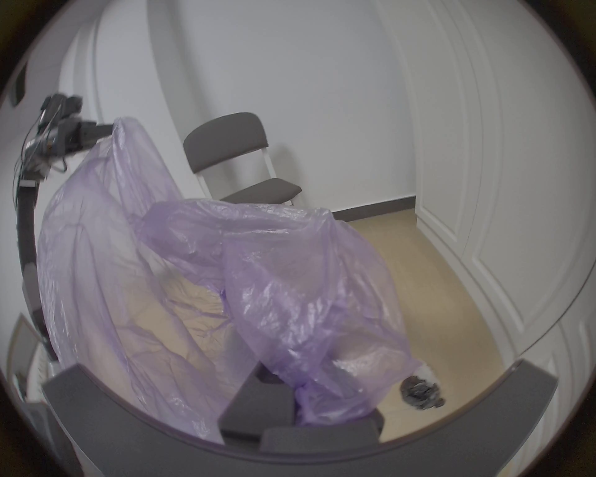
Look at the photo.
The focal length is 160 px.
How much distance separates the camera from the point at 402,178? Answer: 0.864 m.
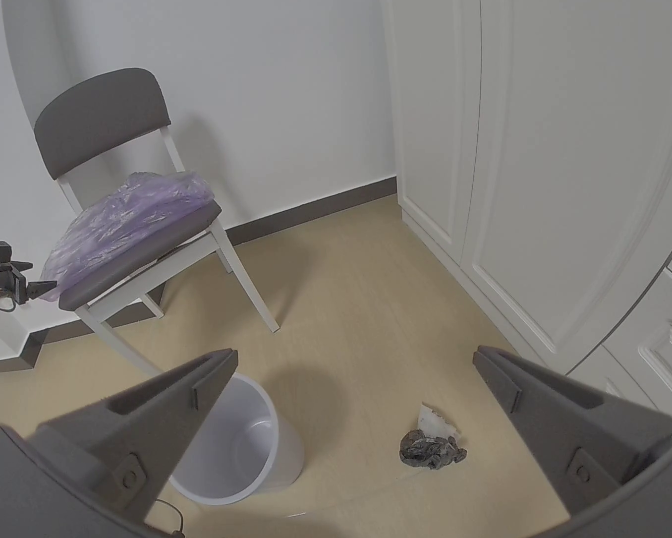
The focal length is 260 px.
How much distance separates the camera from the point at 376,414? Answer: 0.568 m.
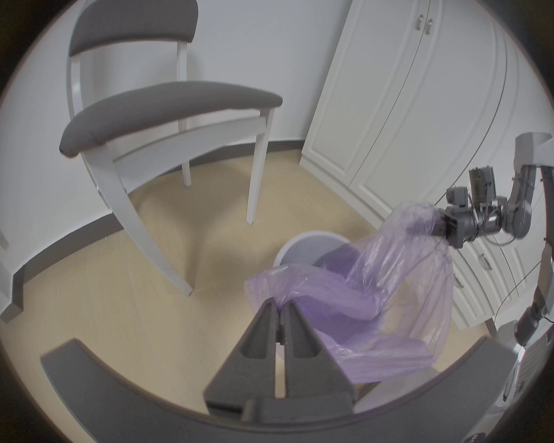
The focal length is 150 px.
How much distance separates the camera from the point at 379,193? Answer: 0.666 m.
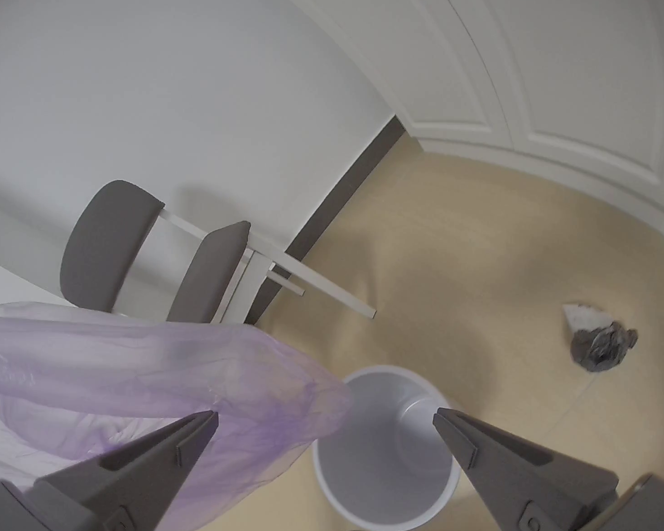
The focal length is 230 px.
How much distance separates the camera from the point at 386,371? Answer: 0.299 m.
